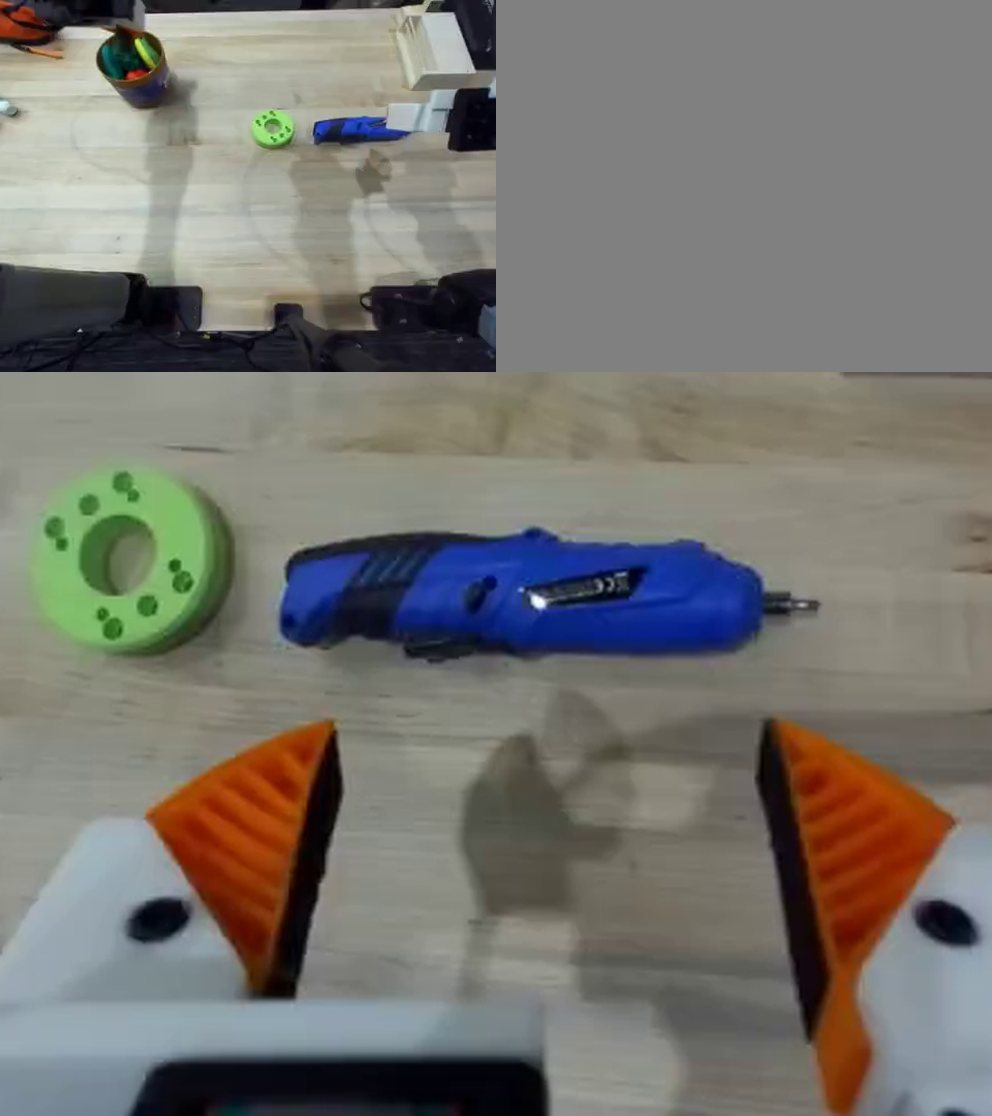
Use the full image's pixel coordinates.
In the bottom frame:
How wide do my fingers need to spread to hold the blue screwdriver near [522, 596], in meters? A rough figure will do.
around 0.05 m
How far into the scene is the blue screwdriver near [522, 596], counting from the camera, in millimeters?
around 331 mm
